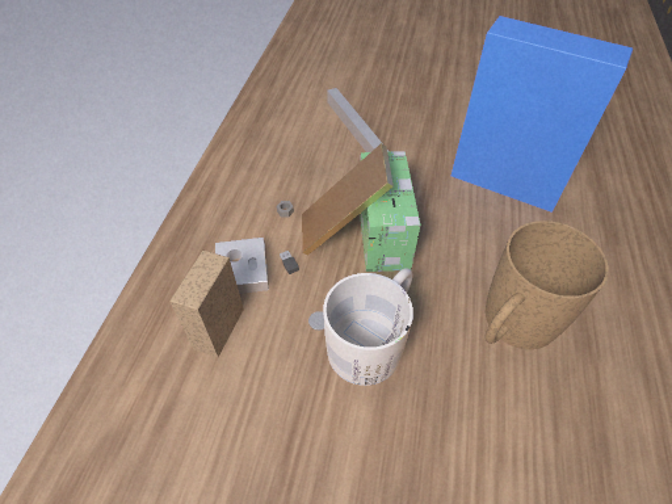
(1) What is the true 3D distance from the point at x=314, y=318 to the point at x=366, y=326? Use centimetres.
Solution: 6
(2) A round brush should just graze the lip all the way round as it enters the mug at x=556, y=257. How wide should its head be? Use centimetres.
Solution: 9
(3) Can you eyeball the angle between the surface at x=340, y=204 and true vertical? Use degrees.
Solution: 40
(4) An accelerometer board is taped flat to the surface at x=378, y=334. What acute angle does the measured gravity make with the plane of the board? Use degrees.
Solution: 90
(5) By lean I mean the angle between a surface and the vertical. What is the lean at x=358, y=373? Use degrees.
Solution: 2
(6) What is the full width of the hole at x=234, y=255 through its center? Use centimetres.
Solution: 2
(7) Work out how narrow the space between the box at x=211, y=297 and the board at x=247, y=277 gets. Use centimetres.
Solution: 1
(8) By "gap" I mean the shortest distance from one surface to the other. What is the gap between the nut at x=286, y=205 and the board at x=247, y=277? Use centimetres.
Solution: 5
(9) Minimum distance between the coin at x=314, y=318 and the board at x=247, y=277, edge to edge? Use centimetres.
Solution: 6
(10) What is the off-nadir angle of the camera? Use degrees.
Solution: 38
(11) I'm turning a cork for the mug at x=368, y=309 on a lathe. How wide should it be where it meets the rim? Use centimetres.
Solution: 8
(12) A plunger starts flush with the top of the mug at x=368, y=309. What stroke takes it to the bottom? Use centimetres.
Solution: 8
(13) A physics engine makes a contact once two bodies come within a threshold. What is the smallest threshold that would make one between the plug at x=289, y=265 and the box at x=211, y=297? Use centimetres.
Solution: 7
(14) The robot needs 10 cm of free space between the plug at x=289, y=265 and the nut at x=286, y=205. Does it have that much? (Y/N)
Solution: N
